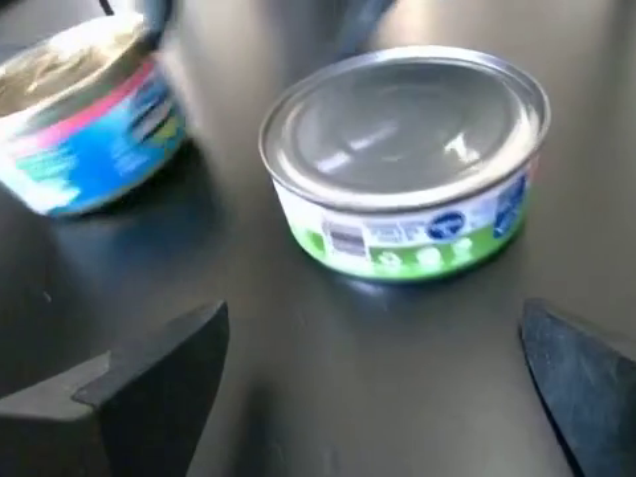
Input: Distance of the silver-lidded can at x=384, y=187 from the lens? Give it in cm.
Output: 10.7 cm
Input: What two moves in the plane normal to the approach direction would put the TCP in line with the silver-lidded can at x=384, y=187? Give it in cm.
Output: Right: 0.2 cm; up: 3.2 cm
